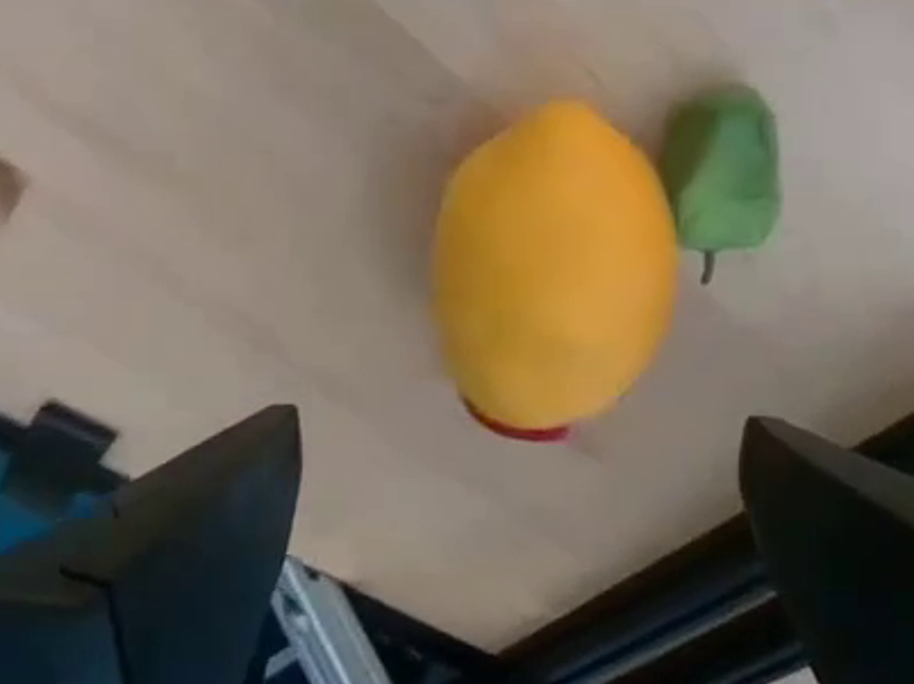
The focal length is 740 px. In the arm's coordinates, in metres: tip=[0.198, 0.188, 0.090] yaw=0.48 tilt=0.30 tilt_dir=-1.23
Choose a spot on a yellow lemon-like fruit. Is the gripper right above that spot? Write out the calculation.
Yellow lemon-like fruit: pixel (555, 255)
Where the gripper would land: (524, 250)
Offset right in the image ~ 0.007 m
Offset up in the image ~ 0.000 m
Image right, in the arm's axes = (cos(yaw), sin(yaw)) = (cos(0.48), sin(0.48)) = (0.887, 0.462)
Image up, in the arm's axes = (-sin(yaw), cos(yaw)) = (-0.462, 0.887)
Move = offset right * image right + offset up * image up = 0.007 * (0.887, 0.462) + 0.000 * (-0.462, 0.887) = (0.006, 0.003) m
Goal = tip + move = (0.198, 0.188) + (0.006, 0.003) = (0.204, 0.191) m
Distance to move = sqrt(0.006**2 + 0.003**2) = 0.007 m
Lined up (within 0.02 m)? 0.007 < 0.02, so yes
